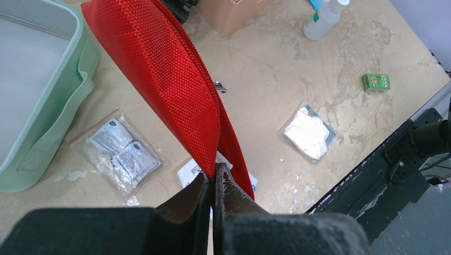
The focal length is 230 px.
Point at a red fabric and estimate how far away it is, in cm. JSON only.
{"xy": [138, 31], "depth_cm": 8.3}
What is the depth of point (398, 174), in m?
0.444
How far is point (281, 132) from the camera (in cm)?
42.1
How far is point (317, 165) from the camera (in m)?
0.424
